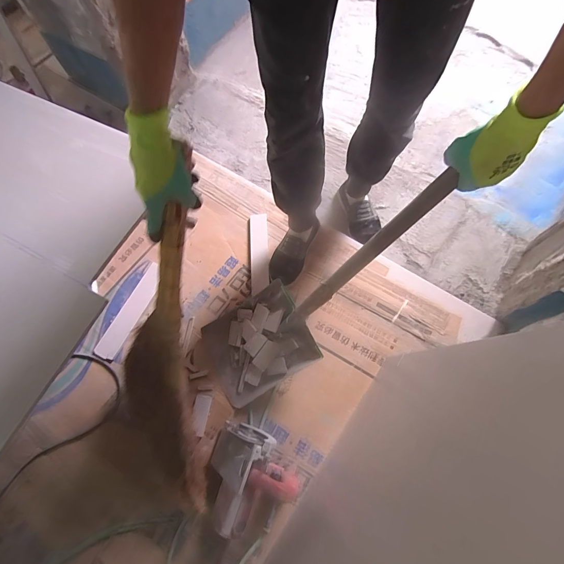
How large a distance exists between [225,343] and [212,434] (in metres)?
0.220

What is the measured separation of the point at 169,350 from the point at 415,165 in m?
0.947

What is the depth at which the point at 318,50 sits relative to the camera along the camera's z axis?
0.479 m

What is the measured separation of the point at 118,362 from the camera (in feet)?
2.676

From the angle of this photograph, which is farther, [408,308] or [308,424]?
[408,308]

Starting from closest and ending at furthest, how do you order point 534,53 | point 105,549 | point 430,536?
point 430,536, point 105,549, point 534,53

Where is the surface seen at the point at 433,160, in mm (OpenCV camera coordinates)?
(492, -395, 1060)

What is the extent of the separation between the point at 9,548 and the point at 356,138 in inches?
46.89

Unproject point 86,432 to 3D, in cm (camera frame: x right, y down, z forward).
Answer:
(-49.6, 38.1, 76.3)

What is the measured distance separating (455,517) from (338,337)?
1.374 ft

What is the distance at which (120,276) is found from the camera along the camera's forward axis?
35.58 inches

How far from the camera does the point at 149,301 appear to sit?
87.0 centimetres

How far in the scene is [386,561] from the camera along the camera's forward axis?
0.583 meters

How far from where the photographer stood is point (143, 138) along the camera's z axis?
1.244 ft

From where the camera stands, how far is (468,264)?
91.7cm

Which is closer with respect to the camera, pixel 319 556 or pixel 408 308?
pixel 319 556

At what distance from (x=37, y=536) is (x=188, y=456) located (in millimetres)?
405

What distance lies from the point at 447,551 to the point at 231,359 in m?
0.551

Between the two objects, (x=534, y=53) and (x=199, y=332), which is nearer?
(x=199, y=332)

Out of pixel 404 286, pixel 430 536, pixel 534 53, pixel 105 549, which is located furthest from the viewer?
pixel 534 53

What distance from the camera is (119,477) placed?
28.00 inches

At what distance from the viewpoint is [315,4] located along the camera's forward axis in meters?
0.437

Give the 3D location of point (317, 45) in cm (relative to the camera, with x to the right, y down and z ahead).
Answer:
(5.0, -34.7, 47.5)
